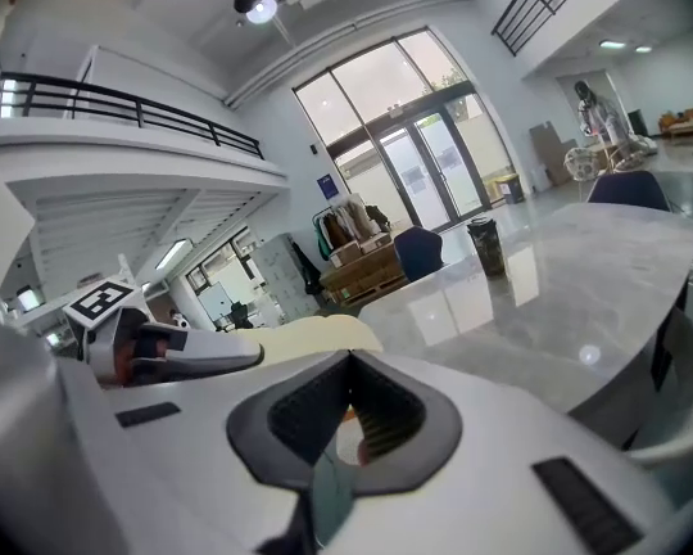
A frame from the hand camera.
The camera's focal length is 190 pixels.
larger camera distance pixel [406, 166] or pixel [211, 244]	Pixel [211, 244]
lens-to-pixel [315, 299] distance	4.00 m
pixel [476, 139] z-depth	2.91 m
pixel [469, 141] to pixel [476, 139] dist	0.19 m
